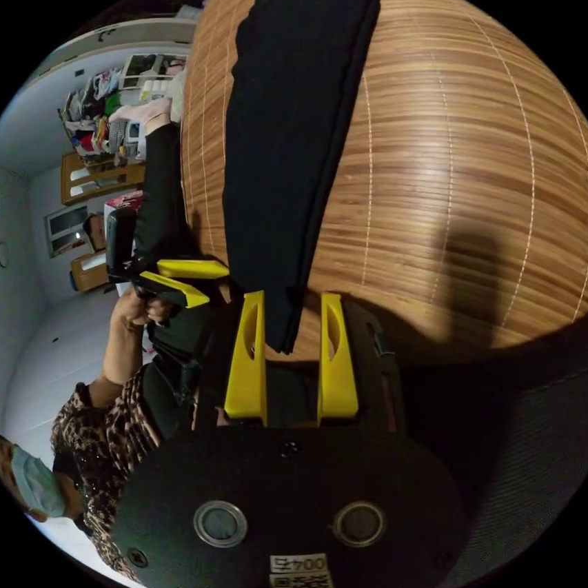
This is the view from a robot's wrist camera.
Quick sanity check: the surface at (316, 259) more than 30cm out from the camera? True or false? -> False.
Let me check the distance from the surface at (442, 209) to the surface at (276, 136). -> 15cm.
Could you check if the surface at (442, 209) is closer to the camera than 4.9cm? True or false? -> False.
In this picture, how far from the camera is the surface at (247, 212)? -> 21cm.
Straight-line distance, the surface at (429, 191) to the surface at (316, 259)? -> 11cm.
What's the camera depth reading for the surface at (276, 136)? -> 14cm.
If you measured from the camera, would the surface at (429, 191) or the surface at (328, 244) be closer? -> The surface at (429, 191).
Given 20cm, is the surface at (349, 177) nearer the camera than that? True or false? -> True.
